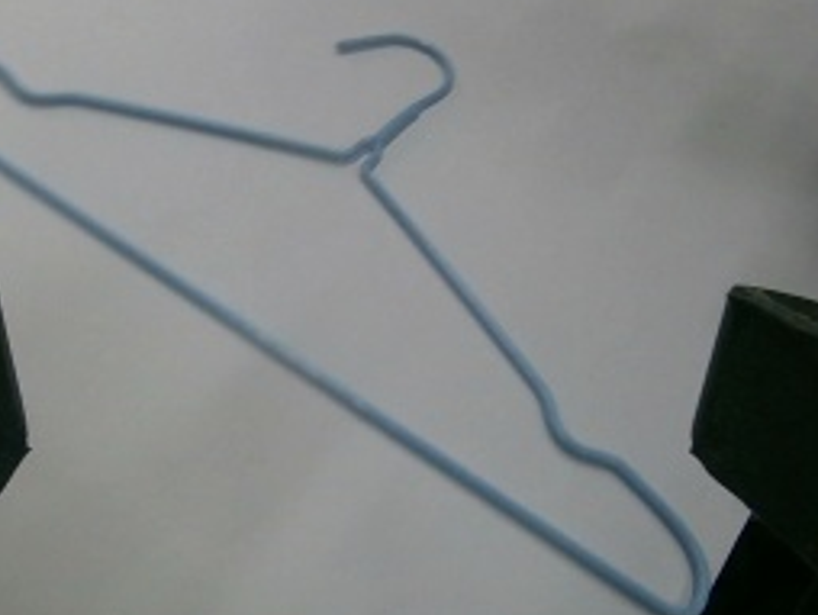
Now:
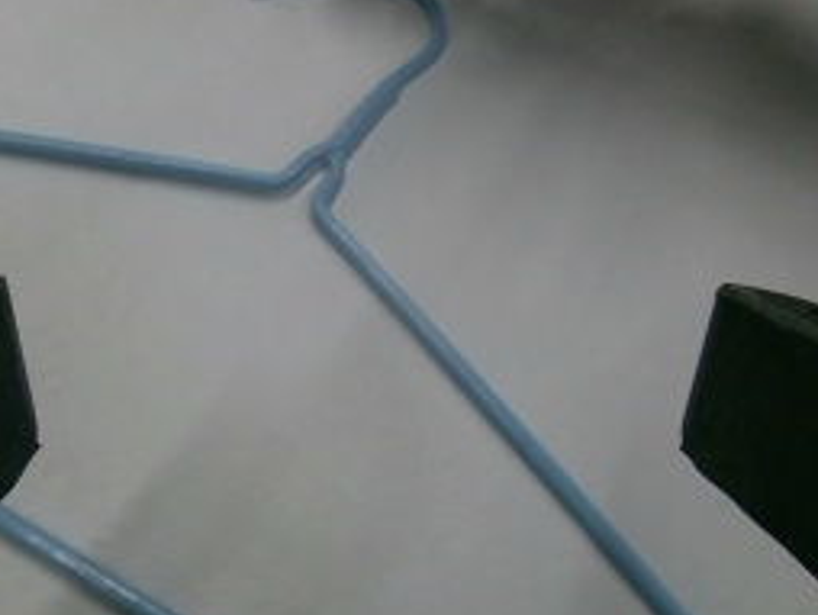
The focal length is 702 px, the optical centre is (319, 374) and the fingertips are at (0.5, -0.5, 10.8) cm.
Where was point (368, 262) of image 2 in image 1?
[391, 201]
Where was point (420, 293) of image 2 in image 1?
[419, 220]
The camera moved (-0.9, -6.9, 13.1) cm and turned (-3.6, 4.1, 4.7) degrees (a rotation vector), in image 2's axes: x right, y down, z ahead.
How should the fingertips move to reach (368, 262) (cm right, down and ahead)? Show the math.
Same point in image 1: (391, 201)
Lens distortion: small
With the camera's turn undone = (391, 201) rotated by (3.6, -4.1, -4.7) degrees = (325, 151)
Disparity in y = 151 − 262 = -111 px
Pixels from centre = 151 − 374 = -223 px
Depth = (focal length × move down − pixels from centre × move ahead) ÷ disparity = (702 × (-6.9) − (-223) × 13.1) ÷ (-111) = (-4843.8 − (-2921.3)) ÷ (-111) = -1922.5 ÷ (-111) = 17.3 cm
Right of the camera = (x − centre x) × depth ÷ focal length = (368 − 319) × 17.3 ÷ 702 = 1.2 cm
Down from the camera = (y − centre y) × depth ÷ focal length = (262 − 374) × 17.3 ÷ 702 = -2.8 cm
Offset = (right, down, depth) − fingertips = (1.2, -2.8, 17.3) − (0.5, -0.5, 10.8) = (0.7, -2.3, 6.5) cm
If I closed now, would that point be between the fingertips? no
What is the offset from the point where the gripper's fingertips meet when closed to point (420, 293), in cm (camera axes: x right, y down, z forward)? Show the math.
Same point in image 1: (419, 220)
Lens distortion: small
With the camera's turn undone = (419, 220) rotated by (3.6, -4.1, -4.7) degrees = (355, 169)
Disparity in y = 169 − 293 = -124 px
Pixels from centre = 169 − 374 = -205 px
Depth = (focal length × move down − pixels from centre × move ahead) ÷ disparity = (702 × (-6.9) − (-205) × 13.1) ÷ (-124) = (-4843.8 − (-2685.5)) ÷ (-124) = -2158.3 ÷ (-124) = 17.4 cm
Right of the camera = (x − centre x) × depth ÷ focal length = (420 − 319) × 17.4 ÷ 702 = 2.5 cm
Down from the camera = (y − centre y) × depth ÷ focal length = (293 − 374) × 17.4 ÷ 702 = -2.0 cm
Offset = (right, down, depth) − fingertips = (2.5, -2.0, 17.4) − (0.5, -0.5, 10.8) = (2.0, -1.5, 6.6) cm
If I closed now, would that point be between the fingertips? no
